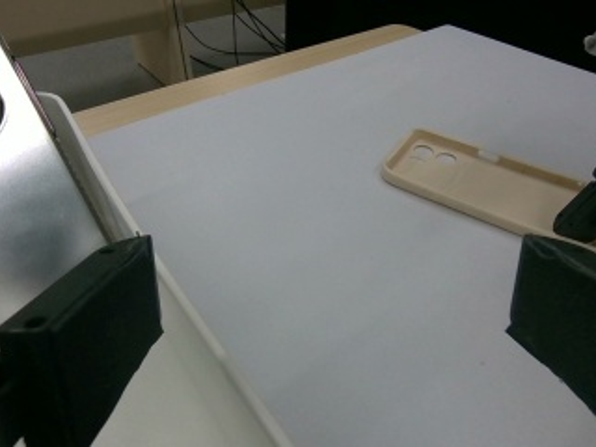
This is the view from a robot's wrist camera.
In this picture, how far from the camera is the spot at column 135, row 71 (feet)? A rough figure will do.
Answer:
7
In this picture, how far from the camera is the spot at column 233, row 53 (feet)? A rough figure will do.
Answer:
7
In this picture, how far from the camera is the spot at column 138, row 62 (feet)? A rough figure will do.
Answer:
7
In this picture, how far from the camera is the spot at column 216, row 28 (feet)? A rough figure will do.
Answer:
8
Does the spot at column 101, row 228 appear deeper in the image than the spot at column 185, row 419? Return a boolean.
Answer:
True
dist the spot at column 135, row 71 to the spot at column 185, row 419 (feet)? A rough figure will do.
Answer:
7
